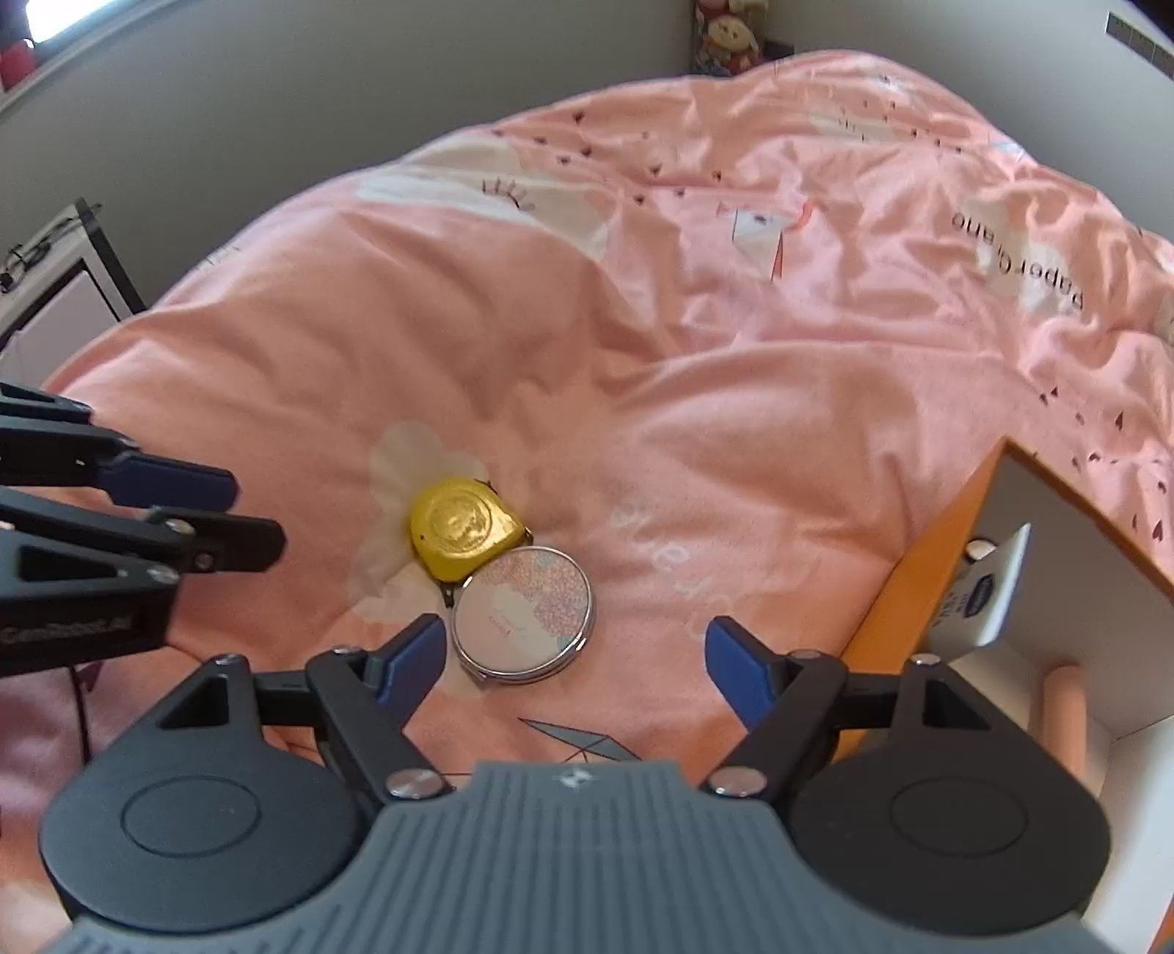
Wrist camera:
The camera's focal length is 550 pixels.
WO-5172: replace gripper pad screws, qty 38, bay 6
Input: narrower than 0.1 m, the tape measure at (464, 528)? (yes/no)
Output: Yes.
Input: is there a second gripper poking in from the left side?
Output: Yes, there is.
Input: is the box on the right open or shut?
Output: Open
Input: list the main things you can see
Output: Yellow tape measure, round compact-like case, orange box with items inside, pink bedding, gripper parts
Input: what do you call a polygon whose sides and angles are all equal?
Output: It's called a regular polygon.
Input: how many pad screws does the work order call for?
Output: 38 screws
